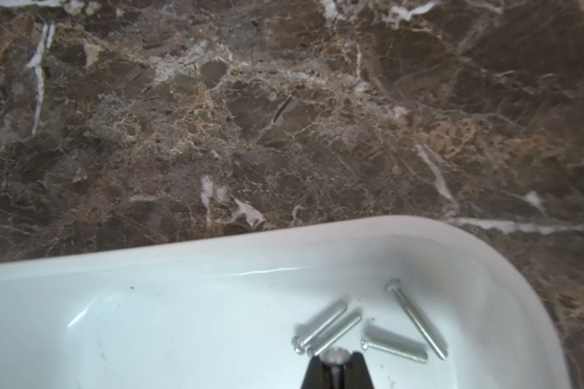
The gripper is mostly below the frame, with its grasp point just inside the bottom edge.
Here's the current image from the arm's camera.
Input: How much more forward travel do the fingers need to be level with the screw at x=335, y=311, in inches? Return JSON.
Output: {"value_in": 2.1}
